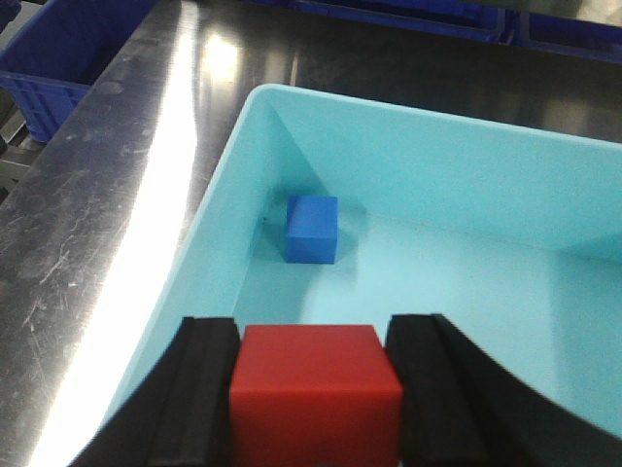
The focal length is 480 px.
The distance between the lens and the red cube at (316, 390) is 9 centimeters.
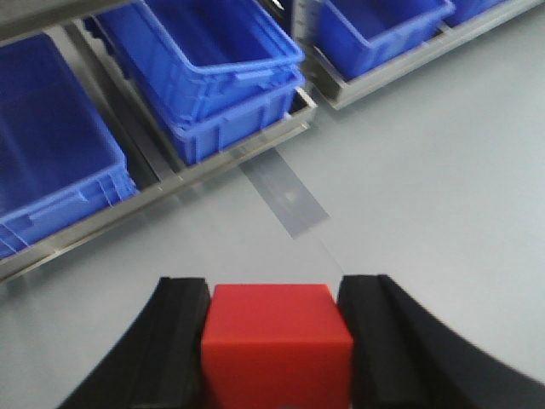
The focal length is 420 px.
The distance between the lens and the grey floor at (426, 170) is 134 centimeters.
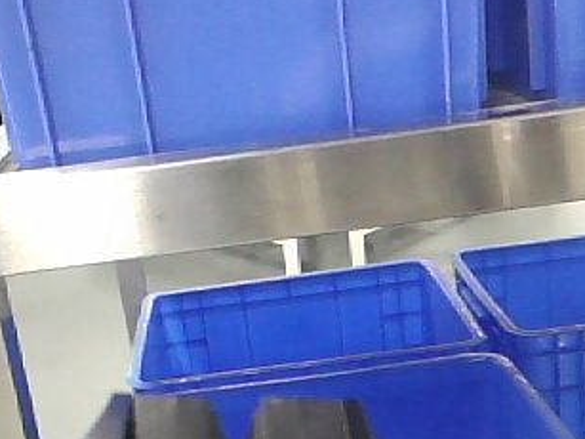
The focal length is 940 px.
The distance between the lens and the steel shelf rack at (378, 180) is 60 centimeters.
